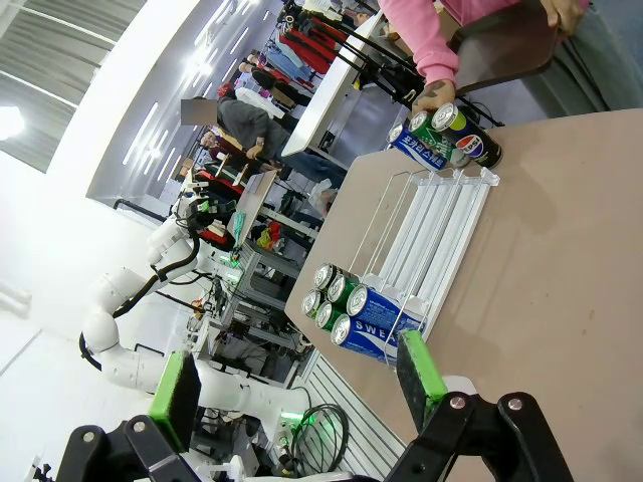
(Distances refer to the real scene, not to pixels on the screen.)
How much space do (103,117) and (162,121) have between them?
1.218m

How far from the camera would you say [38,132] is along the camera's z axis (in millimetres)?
3561

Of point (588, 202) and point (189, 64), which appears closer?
point (588, 202)

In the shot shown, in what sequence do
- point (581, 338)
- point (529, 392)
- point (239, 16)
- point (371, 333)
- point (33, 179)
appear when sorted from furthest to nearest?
1. point (239, 16)
2. point (33, 179)
3. point (371, 333)
4. point (529, 392)
5. point (581, 338)

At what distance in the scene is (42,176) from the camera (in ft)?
11.670

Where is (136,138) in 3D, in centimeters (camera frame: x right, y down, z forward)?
(-261.8, -157.6, 452.0)

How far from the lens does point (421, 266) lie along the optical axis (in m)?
0.673

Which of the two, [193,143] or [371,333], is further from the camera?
[193,143]

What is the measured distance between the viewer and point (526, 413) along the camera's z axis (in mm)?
89

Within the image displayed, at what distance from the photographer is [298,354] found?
2993 mm

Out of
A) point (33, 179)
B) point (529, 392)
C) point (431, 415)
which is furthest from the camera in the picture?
point (33, 179)

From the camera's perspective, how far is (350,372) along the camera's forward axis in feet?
2.439

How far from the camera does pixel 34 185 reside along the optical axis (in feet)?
11.545

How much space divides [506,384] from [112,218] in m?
4.568

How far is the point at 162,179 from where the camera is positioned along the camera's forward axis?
18.057 ft

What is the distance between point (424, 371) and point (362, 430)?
2.713ft

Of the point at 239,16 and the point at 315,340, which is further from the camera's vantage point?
the point at 239,16

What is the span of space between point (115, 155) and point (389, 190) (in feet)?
14.832

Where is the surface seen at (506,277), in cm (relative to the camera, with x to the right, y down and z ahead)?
(27.3, 4.1, 49.3)

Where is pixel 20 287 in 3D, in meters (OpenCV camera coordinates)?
(-3.794, 0.474, 3.453)

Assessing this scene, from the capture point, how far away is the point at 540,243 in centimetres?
46.0

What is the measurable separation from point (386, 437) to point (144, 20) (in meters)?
5.341

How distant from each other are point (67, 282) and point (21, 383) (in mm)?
1488
